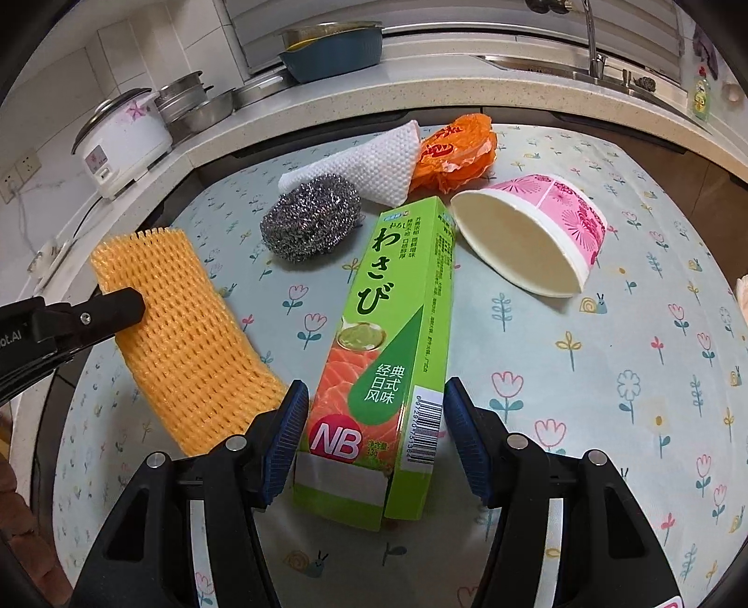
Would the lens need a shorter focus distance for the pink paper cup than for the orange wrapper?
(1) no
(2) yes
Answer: 2
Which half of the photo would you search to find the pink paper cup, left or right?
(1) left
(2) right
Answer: 2
